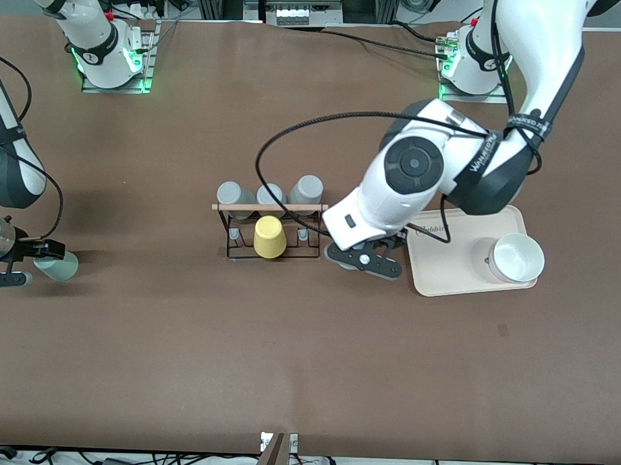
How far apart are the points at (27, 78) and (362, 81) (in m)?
0.976
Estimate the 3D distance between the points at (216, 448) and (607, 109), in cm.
137.7
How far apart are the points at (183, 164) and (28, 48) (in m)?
0.629
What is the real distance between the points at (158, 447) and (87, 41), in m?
0.998
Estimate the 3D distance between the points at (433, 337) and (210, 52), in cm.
101.9
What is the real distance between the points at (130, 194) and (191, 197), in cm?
16.1
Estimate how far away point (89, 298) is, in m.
1.074
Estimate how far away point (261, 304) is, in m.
1.068
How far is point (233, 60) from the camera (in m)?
1.291
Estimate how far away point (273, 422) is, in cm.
97.7
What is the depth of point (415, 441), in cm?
96.8
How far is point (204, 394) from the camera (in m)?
1.001
